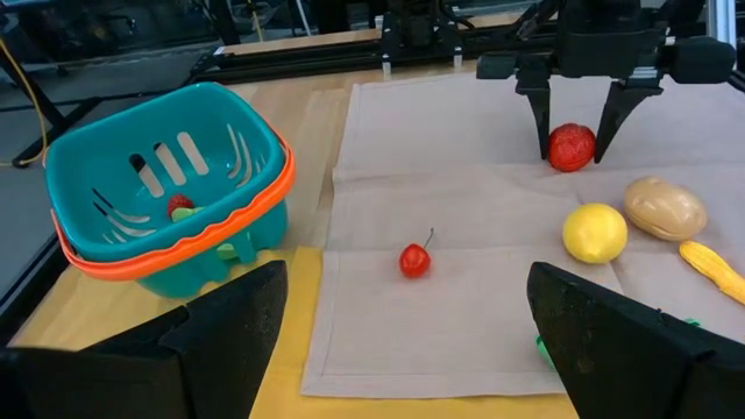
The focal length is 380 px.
Which way is the pink-red round toy fruit seen at (573, 137) from the hand, and how far along each of the hand's axes? 0.171 m right, 0.003 m up, 0.253 m forward.
